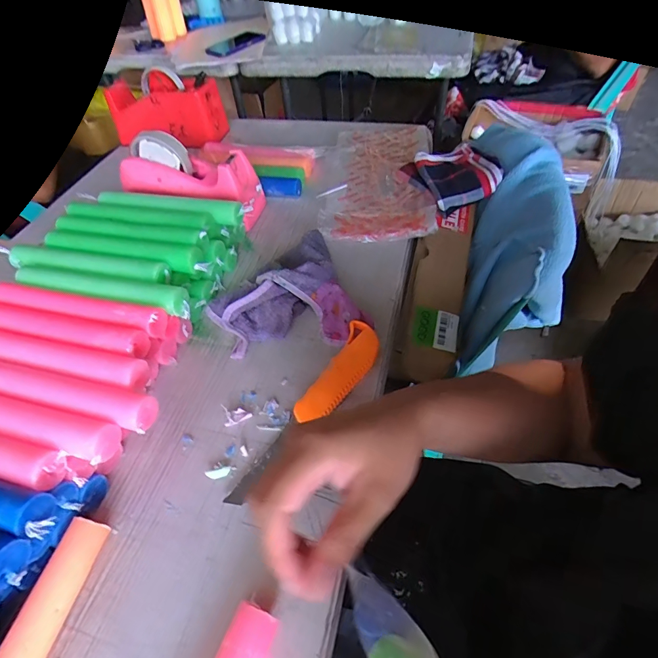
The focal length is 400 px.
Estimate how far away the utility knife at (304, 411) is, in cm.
36.5
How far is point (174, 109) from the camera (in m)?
0.690
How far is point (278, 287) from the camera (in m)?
0.420
